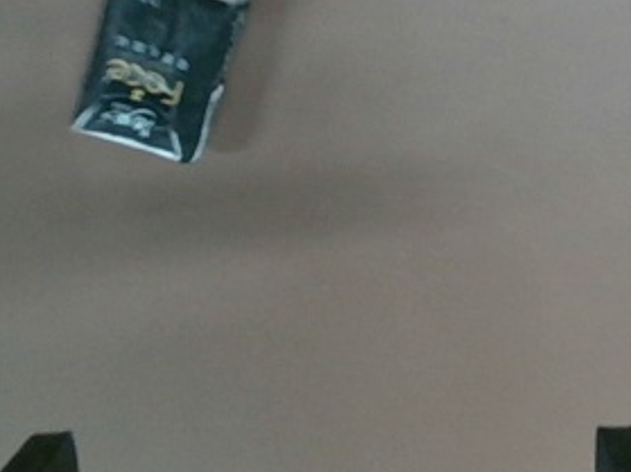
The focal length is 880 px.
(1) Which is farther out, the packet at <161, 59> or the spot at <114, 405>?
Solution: The spot at <114, 405> is farther.
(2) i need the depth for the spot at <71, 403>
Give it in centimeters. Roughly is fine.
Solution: 45 cm, roughly.
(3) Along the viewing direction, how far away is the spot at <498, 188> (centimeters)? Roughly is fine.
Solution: 38 cm.
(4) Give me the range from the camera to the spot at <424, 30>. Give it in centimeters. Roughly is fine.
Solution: It's roughly 36 cm from the lens.
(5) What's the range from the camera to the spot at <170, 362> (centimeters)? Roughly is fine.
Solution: Close to 44 cm.
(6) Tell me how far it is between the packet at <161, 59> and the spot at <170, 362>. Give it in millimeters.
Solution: Around 155 mm, point to point.
